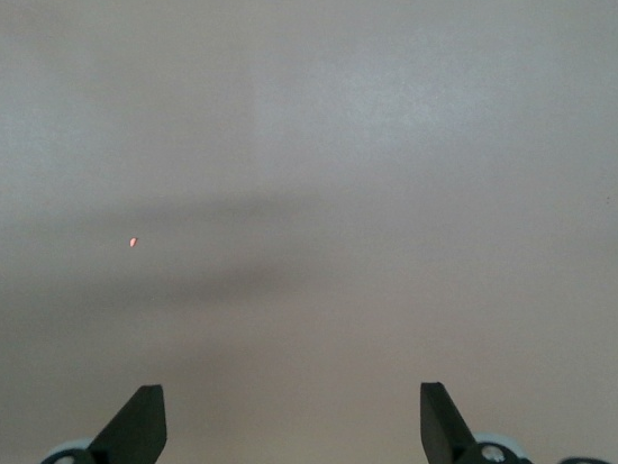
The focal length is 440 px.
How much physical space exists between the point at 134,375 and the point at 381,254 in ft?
1.333

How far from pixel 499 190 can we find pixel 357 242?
0.668 ft

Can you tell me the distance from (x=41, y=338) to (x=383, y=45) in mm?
633

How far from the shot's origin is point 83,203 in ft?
1.973

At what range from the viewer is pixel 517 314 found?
61.3 centimetres

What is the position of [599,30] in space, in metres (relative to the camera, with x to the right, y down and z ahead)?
(0.368, -0.255, 0.535)

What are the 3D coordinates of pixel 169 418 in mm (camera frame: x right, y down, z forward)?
(-212, 283, 662)

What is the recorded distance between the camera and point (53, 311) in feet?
2.079

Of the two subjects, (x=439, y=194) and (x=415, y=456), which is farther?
(x=415, y=456)

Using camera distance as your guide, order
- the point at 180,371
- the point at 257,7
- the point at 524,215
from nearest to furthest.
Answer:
the point at 257,7, the point at 524,215, the point at 180,371

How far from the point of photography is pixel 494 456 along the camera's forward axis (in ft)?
0.331

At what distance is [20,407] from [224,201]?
0.449 m

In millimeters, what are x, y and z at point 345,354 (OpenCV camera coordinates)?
(53, 179, 633)

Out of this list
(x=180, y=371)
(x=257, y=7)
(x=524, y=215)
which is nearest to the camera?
(x=257, y=7)

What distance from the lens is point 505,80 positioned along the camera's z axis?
1.807 ft

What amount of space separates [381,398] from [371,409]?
2.4 centimetres

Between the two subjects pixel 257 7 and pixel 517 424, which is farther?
pixel 517 424

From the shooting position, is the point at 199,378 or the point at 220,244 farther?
the point at 199,378

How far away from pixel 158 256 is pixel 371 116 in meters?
0.348

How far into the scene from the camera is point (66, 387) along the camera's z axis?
2.153 ft

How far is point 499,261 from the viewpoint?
598 mm

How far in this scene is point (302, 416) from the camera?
655 mm

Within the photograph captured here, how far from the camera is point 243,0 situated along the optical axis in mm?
543
